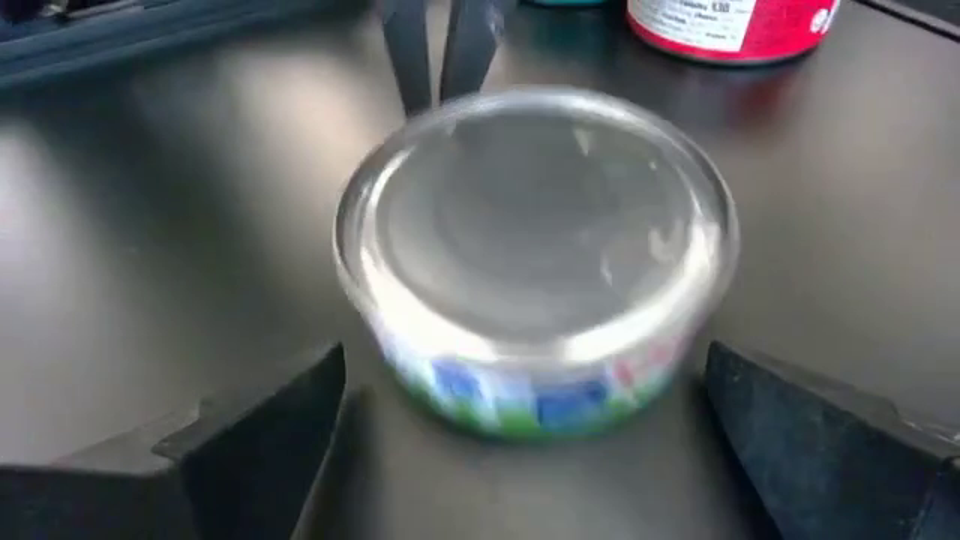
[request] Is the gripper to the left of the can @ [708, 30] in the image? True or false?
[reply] true
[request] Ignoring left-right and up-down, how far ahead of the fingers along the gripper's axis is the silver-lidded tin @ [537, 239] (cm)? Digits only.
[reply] 0.9
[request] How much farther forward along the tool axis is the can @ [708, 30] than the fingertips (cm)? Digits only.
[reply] 11.3
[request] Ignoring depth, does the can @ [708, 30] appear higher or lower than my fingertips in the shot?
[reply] higher
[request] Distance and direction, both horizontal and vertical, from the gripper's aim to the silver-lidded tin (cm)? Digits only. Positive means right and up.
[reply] (0.2, 2.6)
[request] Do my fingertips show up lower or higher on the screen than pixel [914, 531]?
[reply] higher
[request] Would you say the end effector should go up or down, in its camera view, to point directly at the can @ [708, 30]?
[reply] up
